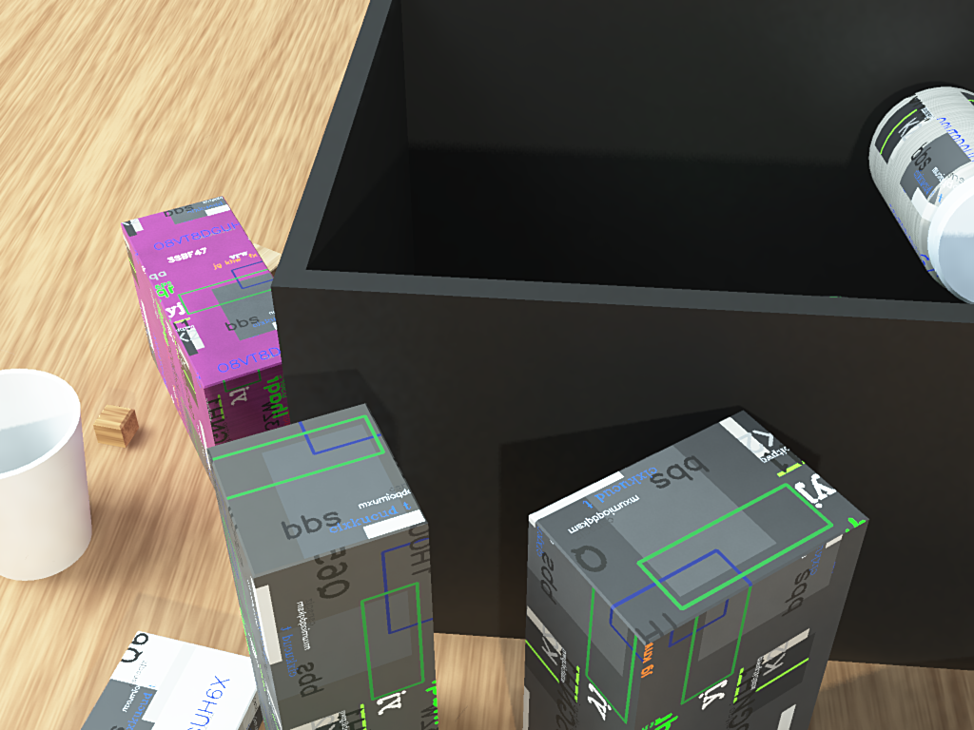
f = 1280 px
From the viewpoint of this photo, pixel (542,596) is 19.7 in away.
The image puts the box located at (209,321) at a depth of 26.6 in.
The direct distance between the box located at (209,321) and the block located at (116,426) works out to 4.3 in.
In camera coordinates, the block located at (116,426) has a depth of 29.1 in.
The straight-line distance between pixel (876,60) and pixel (573,633) is 16.4 in.
